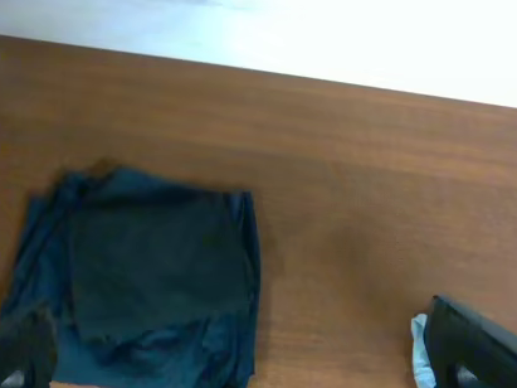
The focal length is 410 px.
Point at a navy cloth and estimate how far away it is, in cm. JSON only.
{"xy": [162, 350], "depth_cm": 43.2}
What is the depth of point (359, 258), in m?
0.529
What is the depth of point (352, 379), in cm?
46.4
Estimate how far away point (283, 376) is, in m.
0.462
